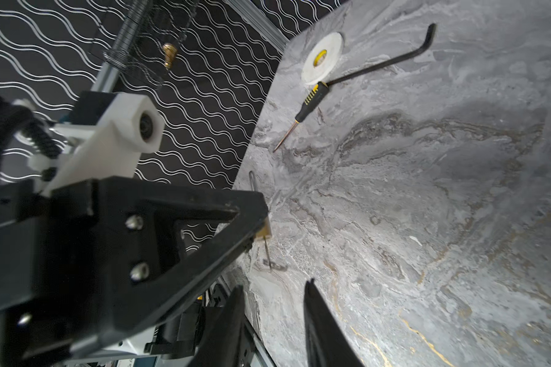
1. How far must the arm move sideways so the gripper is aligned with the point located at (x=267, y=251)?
left: 0.011m
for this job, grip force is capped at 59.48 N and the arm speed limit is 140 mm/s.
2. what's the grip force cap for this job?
59.48 N
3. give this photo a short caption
robot gripper over a marble-look tabletop
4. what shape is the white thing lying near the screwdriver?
it's a flat, round ring like a roll of tape.
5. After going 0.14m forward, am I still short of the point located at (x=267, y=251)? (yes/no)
yes
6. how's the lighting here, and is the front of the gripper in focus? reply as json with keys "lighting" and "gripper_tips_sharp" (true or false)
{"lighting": "dim", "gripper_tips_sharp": false}
